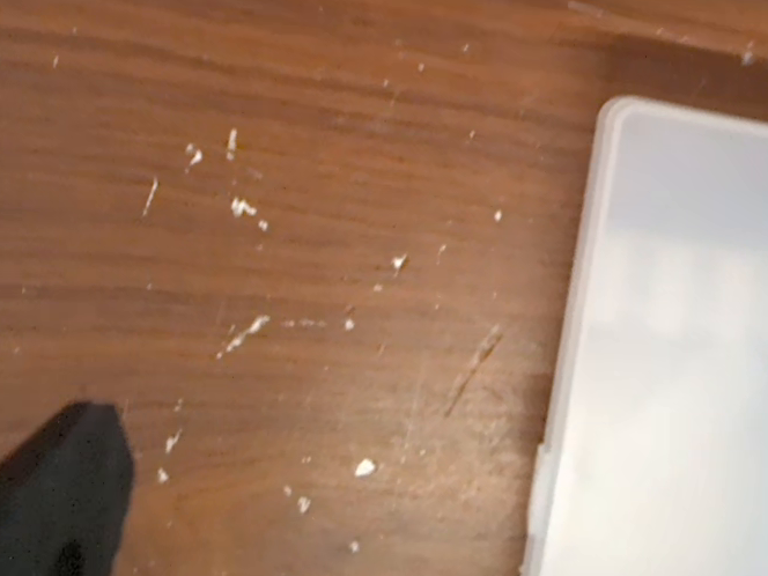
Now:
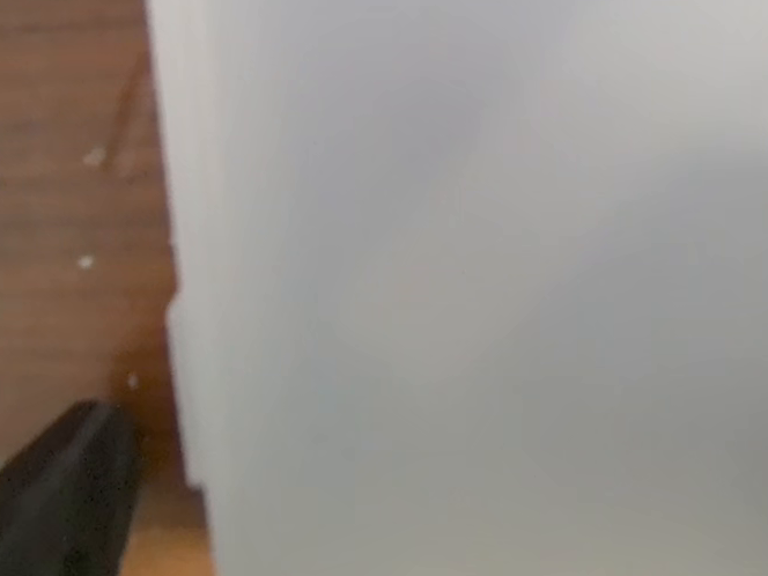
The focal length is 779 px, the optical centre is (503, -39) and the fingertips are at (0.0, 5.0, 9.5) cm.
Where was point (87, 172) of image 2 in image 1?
[434, 412]
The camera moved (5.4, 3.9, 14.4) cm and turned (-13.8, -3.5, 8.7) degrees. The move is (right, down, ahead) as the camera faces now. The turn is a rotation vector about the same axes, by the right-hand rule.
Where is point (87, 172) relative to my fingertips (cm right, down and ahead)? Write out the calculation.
In image 1: (434, 412)
Lens distortion: small
With the camera's turn undone = (434, 412) rotated by (13.8, 3.5, -8.7) degrees = (535, 190)
Shift in x = 535 - 87 = 448 px
Pixels from centre = 535 - 503 = 32 px
Depth = (focal length × move right - pixels from centre × move ahead) / shift = (779 × 5.4 - 32 × 14.4) / 448 = (4206.6 - 460.8) / 448 = 3745.8 / 448 = 8.4 cm
Right of the camera ≈ -4.5 cm
Down from the camera ≈ 2.1 cm
From the fingertips = (right, down, depth) - fingertips = (-4.5, 2.1, 8.4) - (0.0, 5.0, 9.5) = (-4.5, -2.9, -1.1) cm
Is that point where the fingertips would close? no
